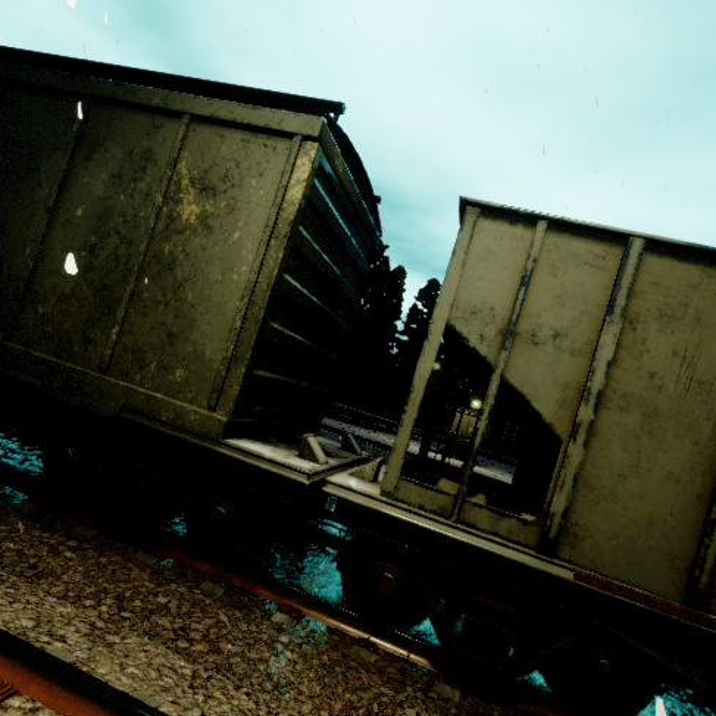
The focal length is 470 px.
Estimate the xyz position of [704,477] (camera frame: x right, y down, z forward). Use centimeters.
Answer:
(282, 97, 368)

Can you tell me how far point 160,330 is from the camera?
5.01 m

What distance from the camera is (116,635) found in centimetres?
368

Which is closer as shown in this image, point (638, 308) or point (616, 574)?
point (616, 574)

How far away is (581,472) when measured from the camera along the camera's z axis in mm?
3902

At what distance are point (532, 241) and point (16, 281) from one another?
560cm

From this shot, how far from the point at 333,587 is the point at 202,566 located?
158 cm

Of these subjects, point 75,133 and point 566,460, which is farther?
point 75,133

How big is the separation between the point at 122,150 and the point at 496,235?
420cm

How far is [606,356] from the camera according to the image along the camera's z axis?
3.92 m

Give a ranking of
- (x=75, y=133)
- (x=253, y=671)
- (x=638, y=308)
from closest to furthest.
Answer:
1. (x=253, y=671)
2. (x=638, y=308)
3. (x=75, y=133)

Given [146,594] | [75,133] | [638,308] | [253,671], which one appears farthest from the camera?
[75,133]

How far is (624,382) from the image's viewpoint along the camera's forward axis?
393 centimetres

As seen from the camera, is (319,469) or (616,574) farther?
(319,469)

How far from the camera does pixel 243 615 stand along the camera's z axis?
14.2 ft

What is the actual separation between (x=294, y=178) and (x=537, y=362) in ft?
9.81

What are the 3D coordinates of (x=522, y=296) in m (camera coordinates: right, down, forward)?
(1.48, -0.55, 4.19)

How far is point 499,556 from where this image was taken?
394cm

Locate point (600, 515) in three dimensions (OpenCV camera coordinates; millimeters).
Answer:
(2035, 1322, 3822)

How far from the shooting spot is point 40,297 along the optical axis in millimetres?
5420

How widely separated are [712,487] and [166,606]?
4.76m

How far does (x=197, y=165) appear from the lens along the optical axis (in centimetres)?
518

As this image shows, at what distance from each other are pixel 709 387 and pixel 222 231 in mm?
4731
